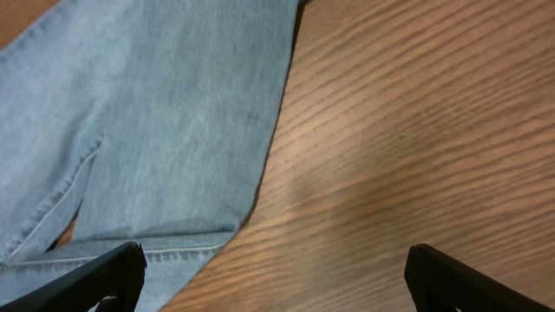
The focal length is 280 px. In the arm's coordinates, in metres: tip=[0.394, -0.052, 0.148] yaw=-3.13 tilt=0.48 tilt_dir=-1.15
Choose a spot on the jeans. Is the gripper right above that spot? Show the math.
Jeans: at (143, 79)
Spot straight below the gripper: (311, 196)
Gap right in the picture ~ -0.171 m
Gap up in the picture ~ 0.113 m
Picture right, in the arm's axes = (cos(yaw), sin(yaw)) = (cos(-3.13), sin(-3.13)) = (-1.000, -0.012)
Picture up, in the arm's axes = (-sin(yaw), cos(yaw)) = (0.012, -1.000)
Move = gap right * picture right + gap up * picture up = -0.171 * (-1.000, -0.012) + 0.113 * (0.012, -1.000) = (0.172, -0.111) m
New position = tip + move = (0.394, -0.052) + (0.172, -0.111) = (0.566, -0.163) m
Distance to move = sqrt(0.172**2 + (-0.111)**2) = 0.205 m
Lined up (within 0.02 m)? 0.205 >= 0.02, so no
